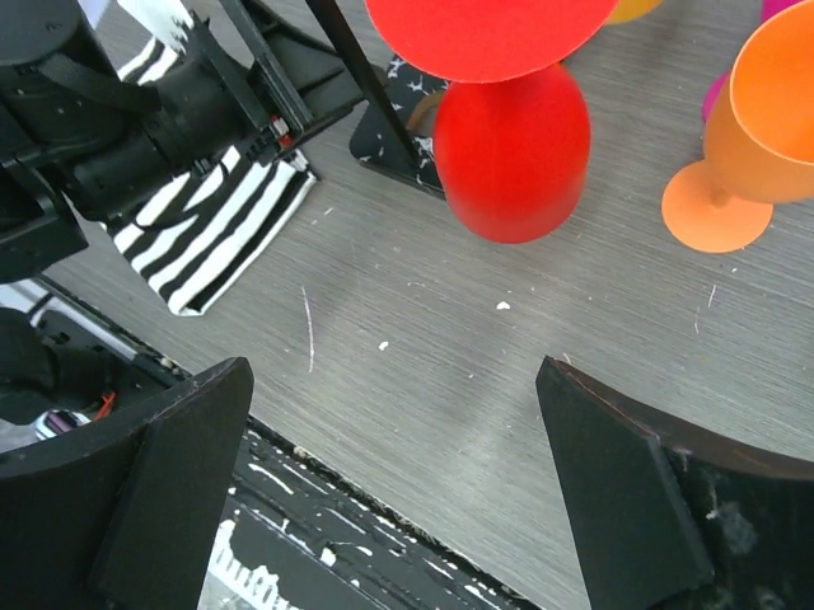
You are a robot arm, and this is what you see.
The striped cloth near (191, 259) is on the left or the right of the end effector?
=> Left
Along the gripper's pointing direction, how far is the fingertip plane from the striped cloth near (191, 259)?
=> 0.266 metres
